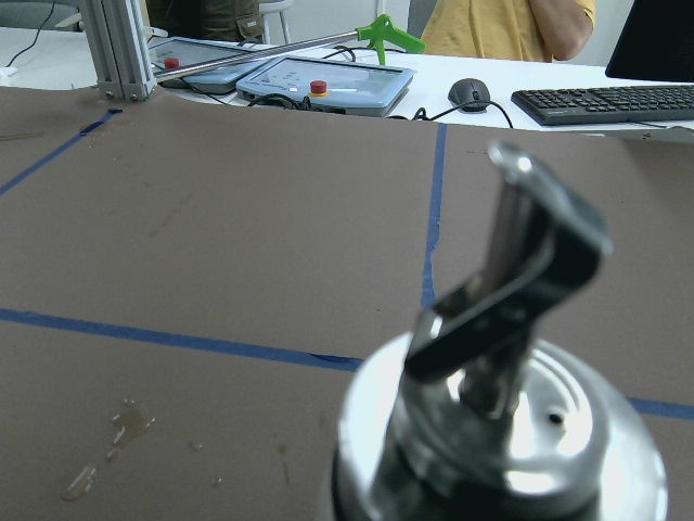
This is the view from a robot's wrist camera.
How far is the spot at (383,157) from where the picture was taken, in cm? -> Close to 53.6 centimetres.
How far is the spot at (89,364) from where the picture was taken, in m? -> I'd say 0.302 metres.
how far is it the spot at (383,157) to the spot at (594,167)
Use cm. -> It comes to 22.4 centimetres.
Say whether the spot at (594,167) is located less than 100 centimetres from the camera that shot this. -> yes
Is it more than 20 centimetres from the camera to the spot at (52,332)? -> yes
